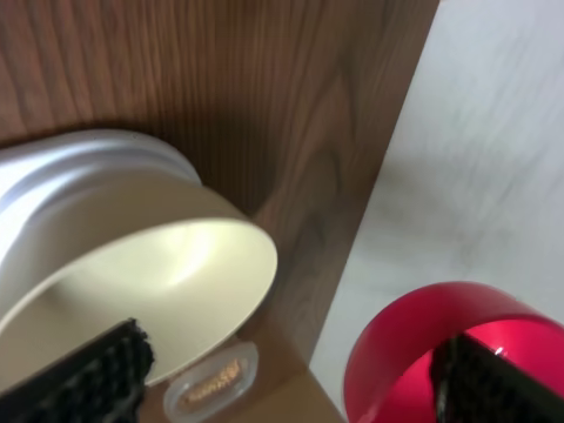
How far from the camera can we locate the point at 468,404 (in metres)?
0.079

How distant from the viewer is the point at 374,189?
0.506m

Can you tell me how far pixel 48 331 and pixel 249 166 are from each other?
0.625 feet

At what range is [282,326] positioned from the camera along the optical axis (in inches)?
26.65

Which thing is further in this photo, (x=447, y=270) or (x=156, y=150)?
(x=447, y=270)

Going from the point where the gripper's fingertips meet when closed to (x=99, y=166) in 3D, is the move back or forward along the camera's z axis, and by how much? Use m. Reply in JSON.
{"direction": "forward", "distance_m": 0.121}

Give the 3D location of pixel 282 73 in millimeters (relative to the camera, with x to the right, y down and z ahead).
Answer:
(0, -103, 286)

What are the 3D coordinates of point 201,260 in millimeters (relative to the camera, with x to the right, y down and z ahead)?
(-64, 38, 304)

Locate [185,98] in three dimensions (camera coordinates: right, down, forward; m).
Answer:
(-0.064, -0.076, 0.256)

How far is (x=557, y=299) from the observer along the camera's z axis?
34.2 centimetres

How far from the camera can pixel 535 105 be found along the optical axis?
0.295m

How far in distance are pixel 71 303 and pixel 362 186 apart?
0.343 metres

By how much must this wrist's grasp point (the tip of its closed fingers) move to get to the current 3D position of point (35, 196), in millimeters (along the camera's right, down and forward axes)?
(-132, -42, 109)

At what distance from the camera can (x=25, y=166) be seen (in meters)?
0.206

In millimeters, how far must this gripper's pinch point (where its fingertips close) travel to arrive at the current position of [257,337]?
585

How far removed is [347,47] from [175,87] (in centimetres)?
14.2

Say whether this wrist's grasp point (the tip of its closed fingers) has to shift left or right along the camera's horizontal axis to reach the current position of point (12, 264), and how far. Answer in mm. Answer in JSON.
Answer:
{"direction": "left", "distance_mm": 129}

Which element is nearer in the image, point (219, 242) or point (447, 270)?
point (219, 242)

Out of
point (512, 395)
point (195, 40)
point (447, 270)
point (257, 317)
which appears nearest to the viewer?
point (512, 395)

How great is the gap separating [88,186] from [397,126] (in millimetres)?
332

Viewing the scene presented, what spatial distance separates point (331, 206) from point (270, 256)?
9.09 inches

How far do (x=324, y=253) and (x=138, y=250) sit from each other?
1.085ft

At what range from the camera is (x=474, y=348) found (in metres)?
0.077

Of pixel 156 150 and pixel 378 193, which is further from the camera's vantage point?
pixel 378 193

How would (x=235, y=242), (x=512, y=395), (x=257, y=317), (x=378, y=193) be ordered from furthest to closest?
(x=257, y=317), (x=378, y=193), (x=235, y=242), (x=512, y=395)

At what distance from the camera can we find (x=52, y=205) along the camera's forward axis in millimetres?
202

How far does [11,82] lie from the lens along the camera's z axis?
0.640ft
